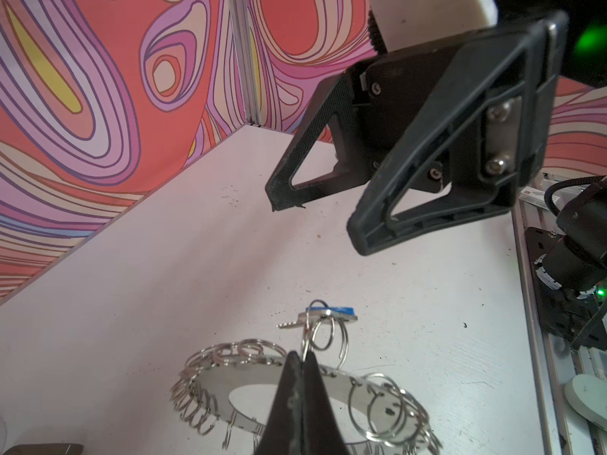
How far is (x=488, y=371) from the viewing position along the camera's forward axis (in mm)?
320

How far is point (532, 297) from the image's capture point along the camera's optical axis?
1.263ft

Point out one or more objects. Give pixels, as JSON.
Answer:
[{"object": "blue tag", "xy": [331, 313]}]

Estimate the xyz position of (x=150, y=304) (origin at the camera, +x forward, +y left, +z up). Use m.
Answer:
(0.382, 0.231, -0.108)

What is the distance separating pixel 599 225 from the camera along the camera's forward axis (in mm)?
309

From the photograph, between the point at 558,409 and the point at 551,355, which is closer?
the point at 558,409

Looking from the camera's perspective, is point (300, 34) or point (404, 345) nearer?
point (404, 345)

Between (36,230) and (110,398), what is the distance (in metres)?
0.317

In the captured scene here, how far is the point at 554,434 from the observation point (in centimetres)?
27.9

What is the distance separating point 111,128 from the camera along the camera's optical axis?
48.8cm

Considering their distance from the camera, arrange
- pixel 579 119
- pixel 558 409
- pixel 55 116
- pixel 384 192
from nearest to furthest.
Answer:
pixel 384 192 → pixel 558 409 → pixel 55 116 → pixel 579 119

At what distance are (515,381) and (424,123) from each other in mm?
371

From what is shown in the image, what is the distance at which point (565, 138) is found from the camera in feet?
1.786

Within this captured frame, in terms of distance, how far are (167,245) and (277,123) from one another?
54.1cm

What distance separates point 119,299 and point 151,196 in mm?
243

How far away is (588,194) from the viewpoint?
323 mm

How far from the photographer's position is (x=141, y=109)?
527 millimetres

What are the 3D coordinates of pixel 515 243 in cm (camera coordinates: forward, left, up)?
(45.7, -37.3, -2.6)
